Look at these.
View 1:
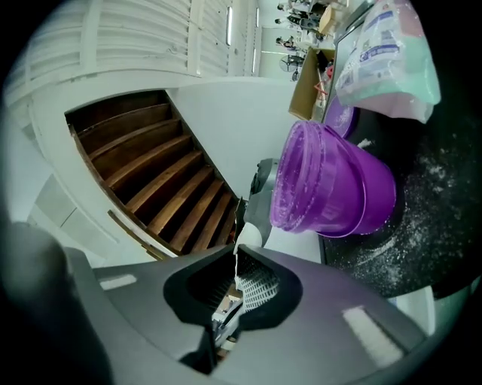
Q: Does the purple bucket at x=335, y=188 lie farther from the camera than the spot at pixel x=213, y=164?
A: no
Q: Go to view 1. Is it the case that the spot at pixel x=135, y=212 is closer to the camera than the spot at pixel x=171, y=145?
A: yes
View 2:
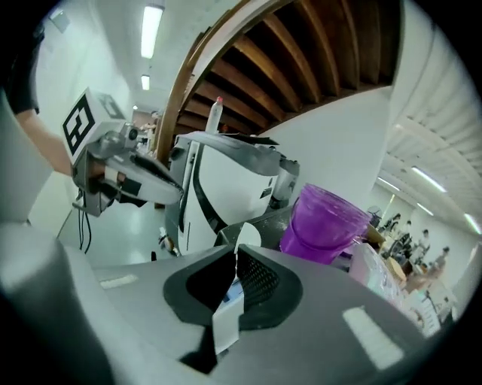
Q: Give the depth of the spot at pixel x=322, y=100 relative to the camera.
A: 100.3 centimeters
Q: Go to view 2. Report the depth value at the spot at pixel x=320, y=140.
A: 116.5 centimeters
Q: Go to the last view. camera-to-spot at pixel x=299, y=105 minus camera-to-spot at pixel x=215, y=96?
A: 19.5 centimeters
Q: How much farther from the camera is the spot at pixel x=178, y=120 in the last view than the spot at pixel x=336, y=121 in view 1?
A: 99.8 centimeters
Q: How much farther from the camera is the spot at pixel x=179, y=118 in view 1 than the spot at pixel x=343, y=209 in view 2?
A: 112.7 centimeters
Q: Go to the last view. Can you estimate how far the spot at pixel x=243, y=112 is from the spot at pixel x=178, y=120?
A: 83.9 centimeters
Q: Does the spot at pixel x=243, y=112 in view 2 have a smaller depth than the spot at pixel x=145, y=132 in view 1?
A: no
